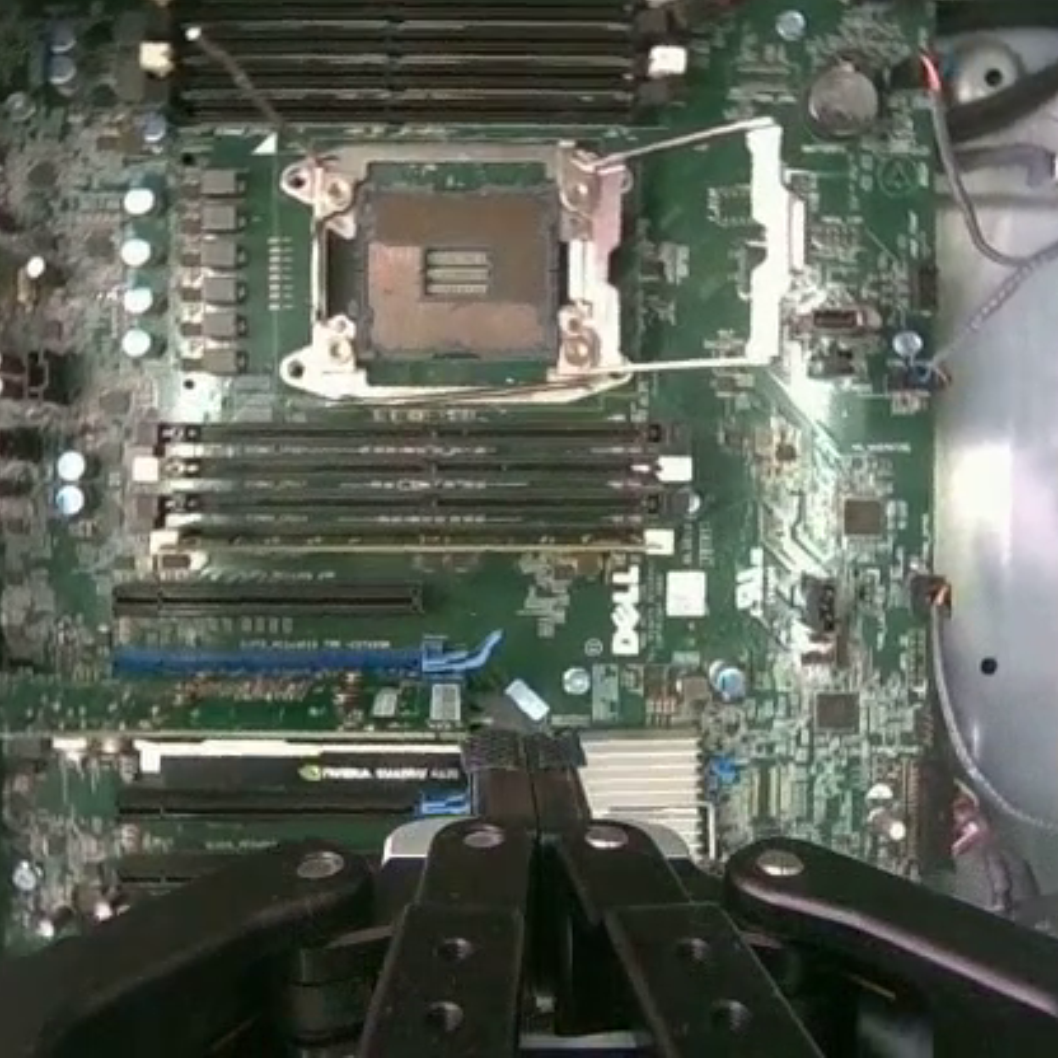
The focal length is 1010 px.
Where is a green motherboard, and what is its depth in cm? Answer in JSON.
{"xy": [410, 410], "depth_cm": 29.5}
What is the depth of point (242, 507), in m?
0.29
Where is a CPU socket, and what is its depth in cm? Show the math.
Location: (438, 275)
Edge pixels: (311, 273), (606, 273)
Size in the image = 606 - 311 = 295 px
Physical size: about 8.5 cm
Depth = focal length * physical size / size in the image = 1010 * 8.5 / 295 = 29.1 cm
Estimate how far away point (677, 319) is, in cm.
29.6
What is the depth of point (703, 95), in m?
0.29
